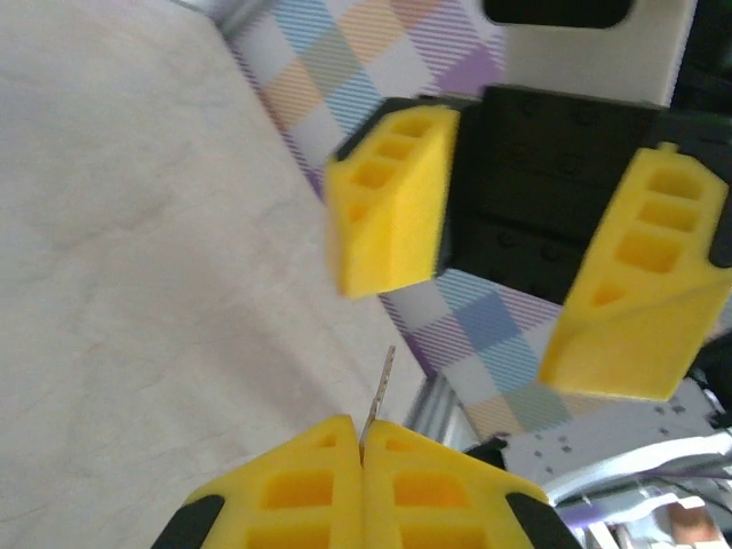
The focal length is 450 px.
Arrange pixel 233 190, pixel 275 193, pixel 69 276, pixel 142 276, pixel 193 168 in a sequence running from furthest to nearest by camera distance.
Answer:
pixel 275 193 → pixel 233 190 → pixel 193 168 → pixel 142 276 → pixel 69 276

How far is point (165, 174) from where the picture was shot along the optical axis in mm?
473

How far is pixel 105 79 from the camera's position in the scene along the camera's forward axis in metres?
0.47

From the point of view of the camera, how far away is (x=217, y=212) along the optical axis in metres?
0.52

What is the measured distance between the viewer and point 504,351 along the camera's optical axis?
2.604ft

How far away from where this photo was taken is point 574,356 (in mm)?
82

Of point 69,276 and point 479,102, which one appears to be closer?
point 479,102

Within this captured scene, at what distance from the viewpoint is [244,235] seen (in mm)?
539

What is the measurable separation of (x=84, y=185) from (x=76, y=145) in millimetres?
43

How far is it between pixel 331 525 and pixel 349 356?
1.806 feet

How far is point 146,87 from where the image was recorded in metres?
0.52

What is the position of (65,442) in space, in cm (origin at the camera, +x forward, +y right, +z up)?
(28.0, -18.5, -10.5)

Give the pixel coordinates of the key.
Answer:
[383,383]

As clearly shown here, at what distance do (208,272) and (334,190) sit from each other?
374 millimetres

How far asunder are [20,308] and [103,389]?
7.6cm

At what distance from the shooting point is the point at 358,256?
0.345 feet

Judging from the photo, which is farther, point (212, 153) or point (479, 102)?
point (212, 153)

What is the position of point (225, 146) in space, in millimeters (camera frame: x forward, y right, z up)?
(598, -178, 172)
